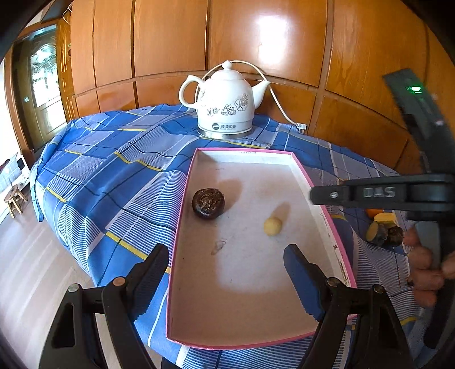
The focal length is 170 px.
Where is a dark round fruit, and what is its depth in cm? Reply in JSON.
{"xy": [207, 203], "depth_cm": 21.9}
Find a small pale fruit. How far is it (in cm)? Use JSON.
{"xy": [272, 224], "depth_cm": 20.9}
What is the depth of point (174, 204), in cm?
23.3
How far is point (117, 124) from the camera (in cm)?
53.7
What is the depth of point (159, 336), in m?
0.130
